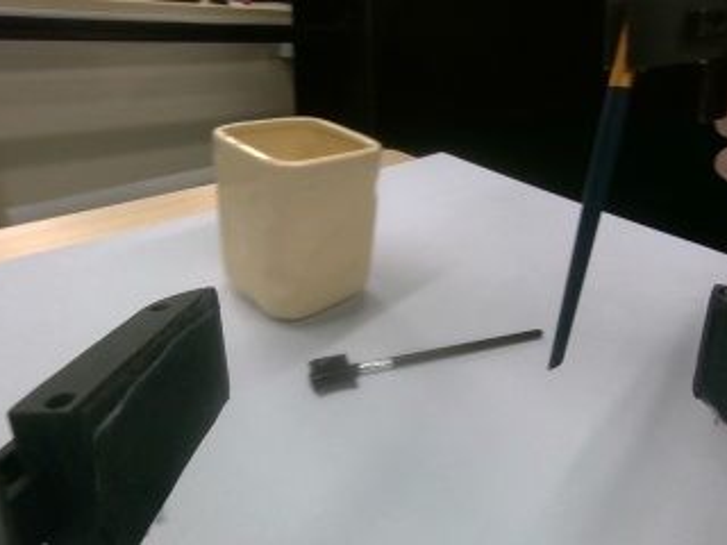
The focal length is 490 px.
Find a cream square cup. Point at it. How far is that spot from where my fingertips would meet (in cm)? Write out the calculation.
Where the fingertips would meet: pixel (451, 305), depth ≈ 11.4 cm
Cream square cup: pixel (296, 164), depth ≈ 26.3 cm
Ahead = object depth - fingertip depth = 26.3 - 11.4 = 14.9 cm
Right of the fingertips ≈ -7.0 cm
Down from the fingertips ≈ -6.5 cm
Straight-line distance = sqrt(ahead^2 + right^2 + down^2) = sqrt(14.9^2 + (-7.0)^2 + (-6.5)^2) = 17.7 cm
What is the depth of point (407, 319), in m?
0.342
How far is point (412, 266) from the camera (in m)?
0.404
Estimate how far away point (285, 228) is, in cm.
28.0
